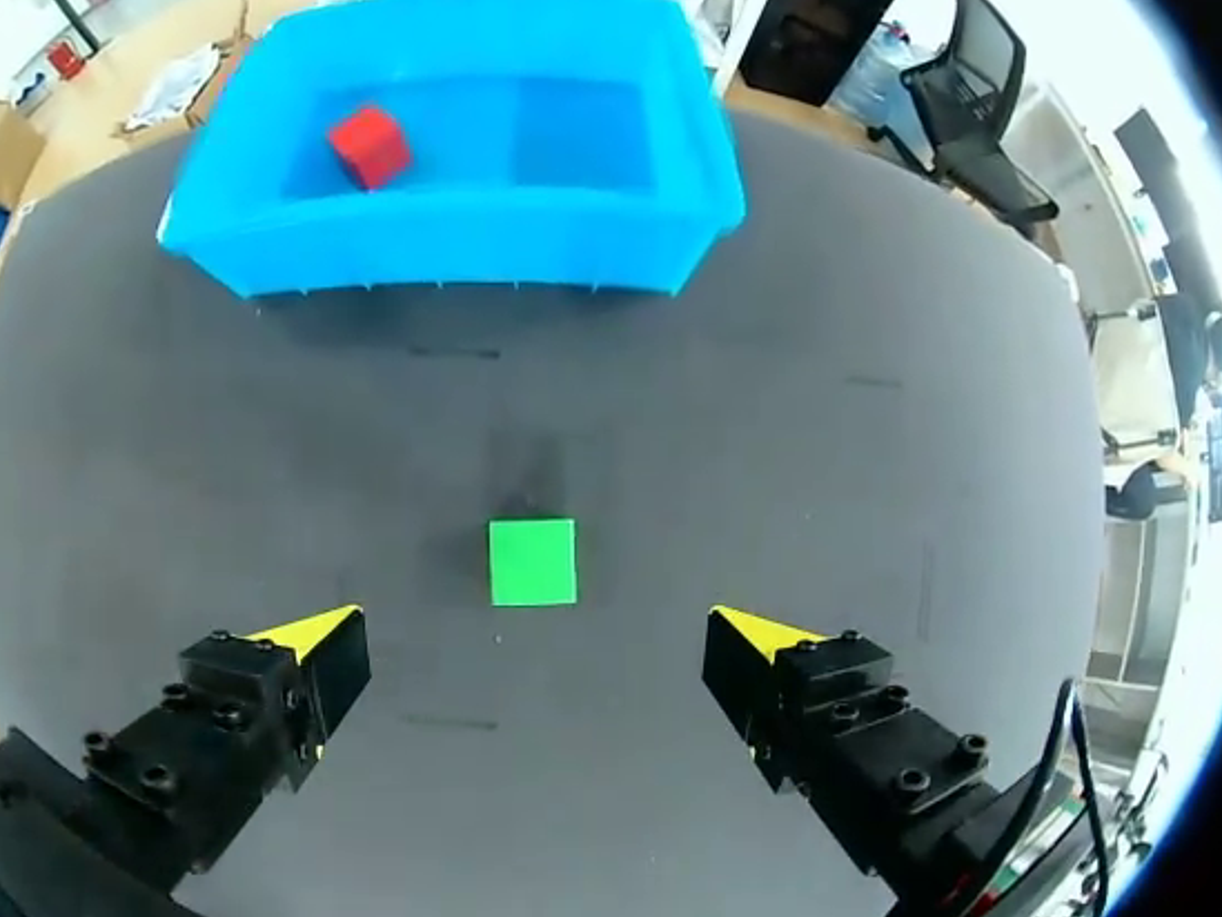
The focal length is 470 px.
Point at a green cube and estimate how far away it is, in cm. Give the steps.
Location: (533, 559)
Endpoints: (488, 563), (575, 563)
Size in the image = 575 − 488 = 87 px
True size ≈ 2.9 cm
Depth = focal length × true size / size in the image = 470 × 2.9 / 87 = 15.7 cm
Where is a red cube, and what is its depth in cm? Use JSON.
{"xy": [372, 145], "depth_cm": 17.2}
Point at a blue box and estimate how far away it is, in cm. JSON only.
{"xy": [452, 265], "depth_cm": 17.8}
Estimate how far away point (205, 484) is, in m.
0.176
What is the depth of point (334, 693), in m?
0.079
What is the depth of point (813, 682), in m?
0.066
